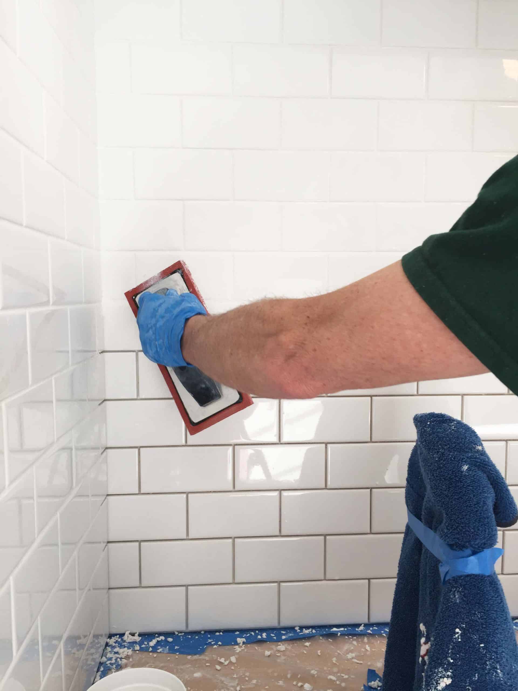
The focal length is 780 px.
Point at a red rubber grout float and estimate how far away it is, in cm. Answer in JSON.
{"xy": [190, 380], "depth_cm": 121.7}
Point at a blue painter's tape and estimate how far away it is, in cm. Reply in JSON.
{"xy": [453, 556], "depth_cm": 86.2}
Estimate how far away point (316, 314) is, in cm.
79.3
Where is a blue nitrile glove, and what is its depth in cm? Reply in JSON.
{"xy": [166, 325], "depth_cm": 105.2}
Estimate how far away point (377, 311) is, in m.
0.741
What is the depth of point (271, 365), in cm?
82.2
